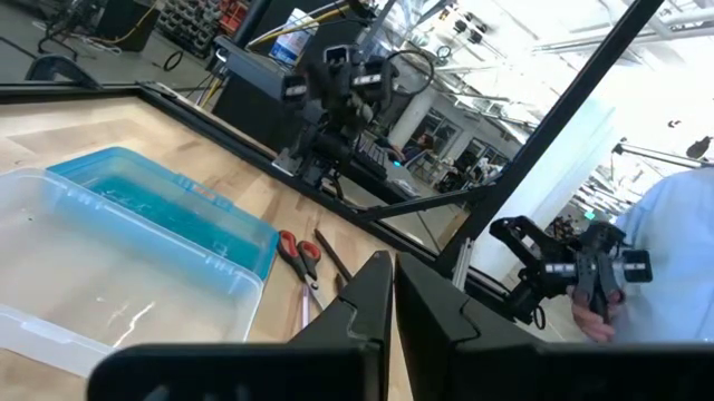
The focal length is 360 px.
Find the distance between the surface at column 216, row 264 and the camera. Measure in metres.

The distance between the lens and the surface at column 216, row 264 is 0.347 m.

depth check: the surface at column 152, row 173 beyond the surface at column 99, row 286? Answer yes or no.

Yes

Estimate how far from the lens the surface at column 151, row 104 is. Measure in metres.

The depth of the surface at column 151, row 104 is 0.683 m.

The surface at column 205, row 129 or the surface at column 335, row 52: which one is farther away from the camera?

Checking the surface at column 205, row 129 against the surface at column 335, row 52, the farther from the camera turns out to be the surface at column 205, row 129.

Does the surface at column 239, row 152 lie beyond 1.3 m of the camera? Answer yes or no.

No

